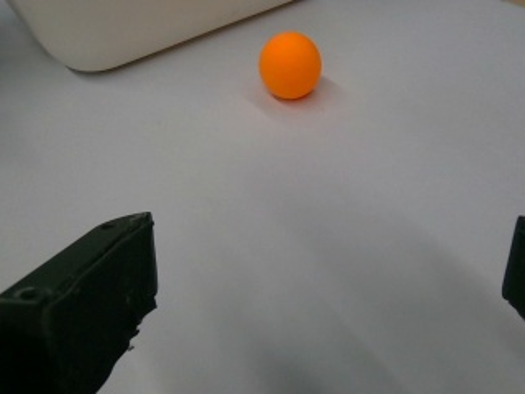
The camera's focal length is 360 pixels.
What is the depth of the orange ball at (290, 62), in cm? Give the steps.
Physical size ≈ 4.0 cm
Endpoints: (290, 32), (290, 99)
Size in pixels = 99 − 32 = 67 px
Depth = focal length × physical size ÷ size in pixels = 360 × 4.0 ÷ 67 = 21.5 cm
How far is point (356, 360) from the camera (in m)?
0.13
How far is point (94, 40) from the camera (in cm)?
23.6
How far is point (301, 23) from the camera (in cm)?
30.5
